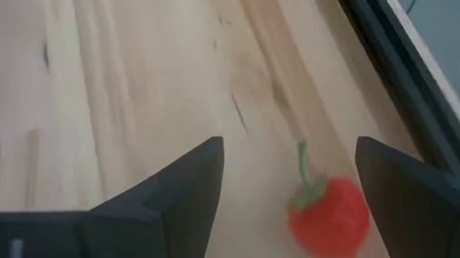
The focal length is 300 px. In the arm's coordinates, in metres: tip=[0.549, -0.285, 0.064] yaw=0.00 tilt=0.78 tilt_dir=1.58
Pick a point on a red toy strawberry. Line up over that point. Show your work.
Red toy strawberry: pixel (330, 214)
Where the gripper would land: (286, 173)
Error right in the picture ≈ 0.017 m
Error up in the picture ≈ -0.023 m
Picture right, in the arm's axes = (cos(yaw), sin(yaw)) = (cos(0.00), sin(0.00)) = (1.000, 0.000)
Picture up, in the arm's axes = (-sin(yaw), cos(yaw)) = (0.000, 1.000)
Move = error right × picture right + error up × picture up = 0.017 × (1.000, 0.000) + (-0.023) × (0.000, 1.000) = (0.017, -0.023) m
Target = tip + move = (0.549, -0.285) + (0.017, -0.023) = (0.566, -0.308) m
Distance to move = √(0.017² + (-0.023)²) = 0.029 m
Lined up before the move (within 0.02 m)? 0.029 ≥ 0.02, so no
